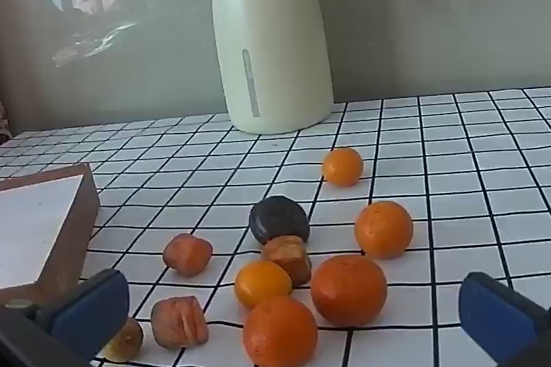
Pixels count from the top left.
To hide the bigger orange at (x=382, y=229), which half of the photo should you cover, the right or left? right
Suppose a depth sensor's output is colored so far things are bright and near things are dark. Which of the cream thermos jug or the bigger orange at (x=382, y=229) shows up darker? the bigger orange
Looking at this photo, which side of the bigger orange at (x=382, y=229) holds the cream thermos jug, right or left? left
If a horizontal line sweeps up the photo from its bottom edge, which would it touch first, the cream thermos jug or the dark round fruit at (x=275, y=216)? the dark round fruit
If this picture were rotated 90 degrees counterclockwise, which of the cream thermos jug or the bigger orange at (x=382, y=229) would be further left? the cream thermos jug
